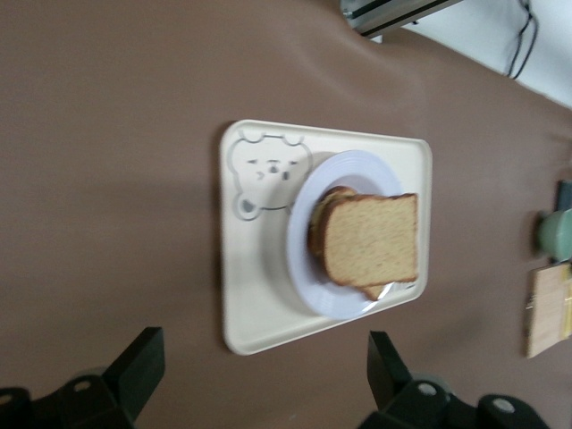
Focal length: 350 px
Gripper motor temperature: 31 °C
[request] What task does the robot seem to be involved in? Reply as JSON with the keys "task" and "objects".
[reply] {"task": "handling or serving food on a table", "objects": ["bread", "plate", "tray"]}
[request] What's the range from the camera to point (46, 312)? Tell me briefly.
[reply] The camera is 0.292 meters from point (46, 312).
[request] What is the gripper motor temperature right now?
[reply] The gripper motor temperature is 31 °C.
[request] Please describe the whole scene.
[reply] A cream tray with a cartoon animal drawn on it sits on a brown surface, holding a pale lavender plate with slices of bread. Two black gripper fingers reach in from the bottom of the view. At the right edge there are a few other items, including a green rounded object and a light brown flat one.
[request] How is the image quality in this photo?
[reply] The picture is a little soft, but the main objects are still easy to make out.
